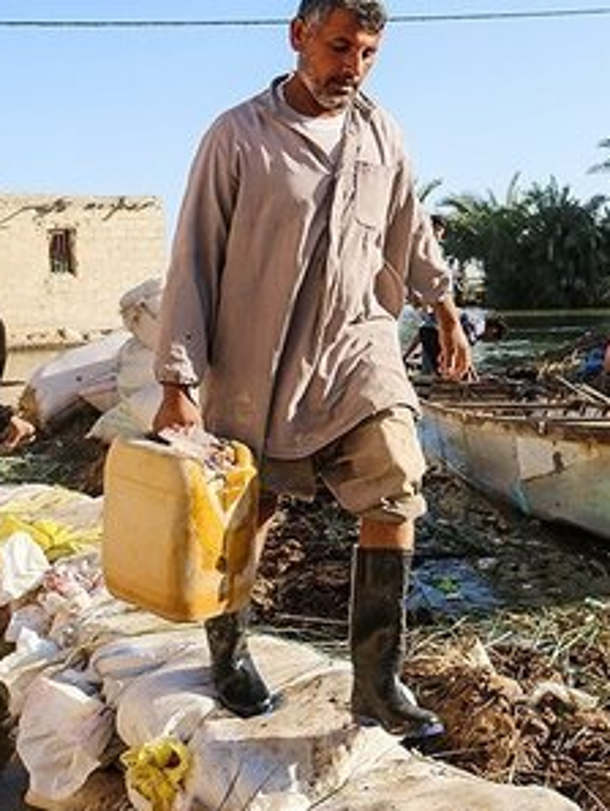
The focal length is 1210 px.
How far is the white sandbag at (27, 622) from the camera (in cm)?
356.6
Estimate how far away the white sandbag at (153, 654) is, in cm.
281.8
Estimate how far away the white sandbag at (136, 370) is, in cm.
730.5
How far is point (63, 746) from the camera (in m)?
2.643
